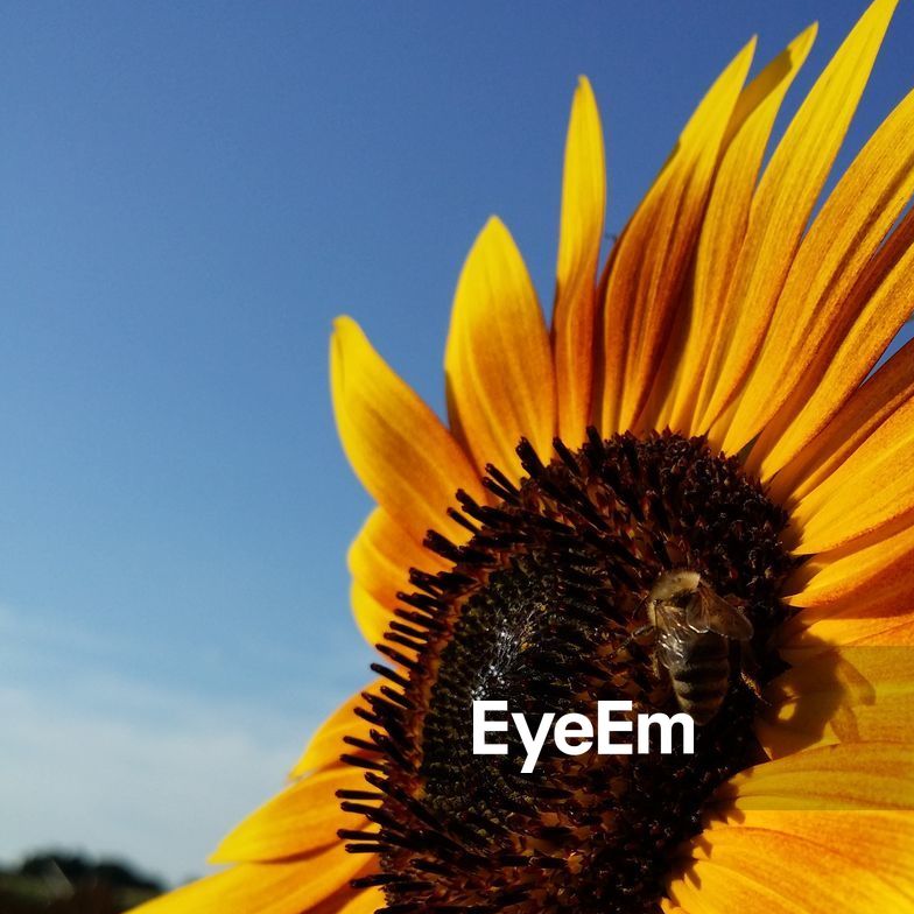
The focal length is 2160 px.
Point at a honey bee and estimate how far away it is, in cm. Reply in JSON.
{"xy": [694, 640], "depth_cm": 18.3}
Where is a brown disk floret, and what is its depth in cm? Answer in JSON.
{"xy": [539, 652], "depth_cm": 20.8}
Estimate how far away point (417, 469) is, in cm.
25.1
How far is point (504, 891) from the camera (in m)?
0.209
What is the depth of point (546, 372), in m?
0.238
